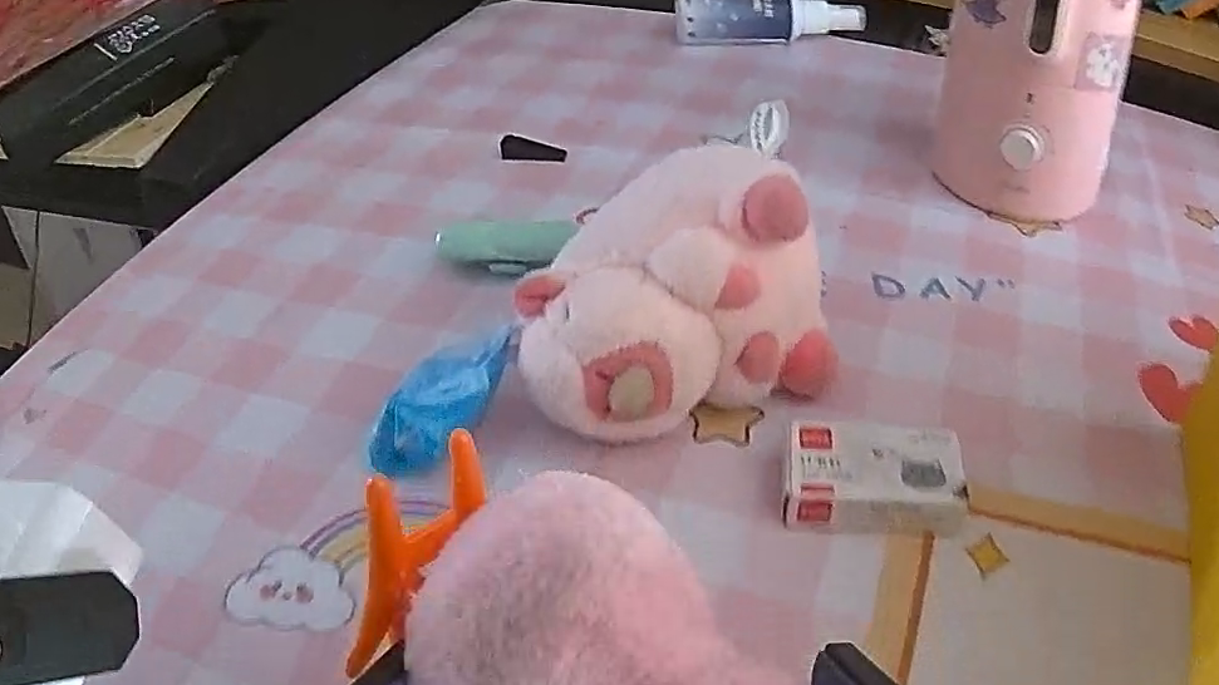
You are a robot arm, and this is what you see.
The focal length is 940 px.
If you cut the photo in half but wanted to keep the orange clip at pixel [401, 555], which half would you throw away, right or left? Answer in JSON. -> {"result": "right"}
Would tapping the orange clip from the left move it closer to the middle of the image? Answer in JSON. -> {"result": "yes"}
